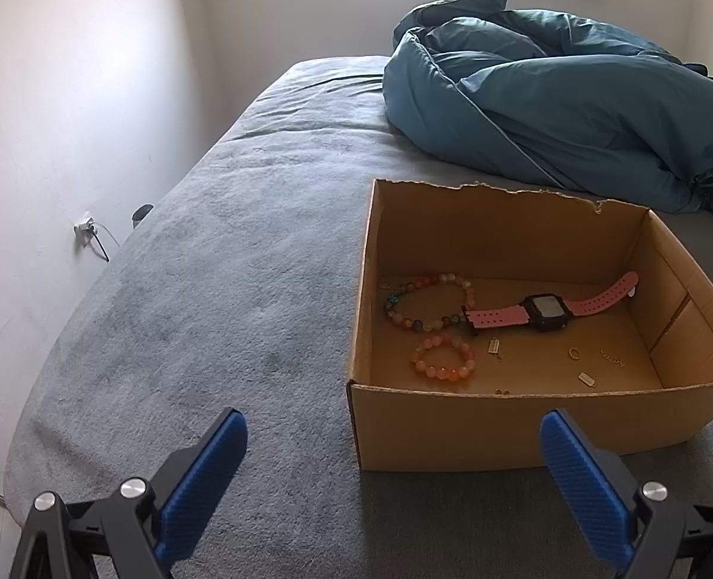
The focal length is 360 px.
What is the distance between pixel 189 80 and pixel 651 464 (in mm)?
2107

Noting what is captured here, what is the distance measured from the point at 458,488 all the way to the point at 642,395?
140 mm

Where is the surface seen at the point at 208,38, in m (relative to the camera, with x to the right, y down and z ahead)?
(-0.846, -1.396, 1.548)

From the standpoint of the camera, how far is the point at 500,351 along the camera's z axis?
12.13 inches

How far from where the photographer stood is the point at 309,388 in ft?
0.947

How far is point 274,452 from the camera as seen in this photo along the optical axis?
0.812 feet

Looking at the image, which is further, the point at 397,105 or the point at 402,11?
the point at 402,11

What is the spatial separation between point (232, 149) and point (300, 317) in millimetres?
524

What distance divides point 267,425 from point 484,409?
0.172 meters

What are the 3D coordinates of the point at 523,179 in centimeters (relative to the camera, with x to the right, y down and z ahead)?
(27.2, -18.9, 54.5)

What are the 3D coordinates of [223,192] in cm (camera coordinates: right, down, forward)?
(-21.7, -15.9, 55.2)

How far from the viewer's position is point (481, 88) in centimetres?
53.3

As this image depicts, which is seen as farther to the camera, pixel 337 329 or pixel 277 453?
pixel 337 329

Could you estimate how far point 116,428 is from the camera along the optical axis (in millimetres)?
262

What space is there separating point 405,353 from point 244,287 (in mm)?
186

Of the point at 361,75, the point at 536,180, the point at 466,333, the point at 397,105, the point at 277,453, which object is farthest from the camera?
the point at 361,75

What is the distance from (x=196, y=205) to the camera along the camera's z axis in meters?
0.531

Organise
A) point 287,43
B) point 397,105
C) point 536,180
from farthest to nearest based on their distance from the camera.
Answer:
point 287,43, point 397,105, point 536,180

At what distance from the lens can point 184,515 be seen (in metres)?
0.068

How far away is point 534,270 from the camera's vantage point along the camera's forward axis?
0.363m

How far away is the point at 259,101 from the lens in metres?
0.892

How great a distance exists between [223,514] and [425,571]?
0.475ft

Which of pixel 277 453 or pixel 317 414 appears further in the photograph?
pixel 317 414
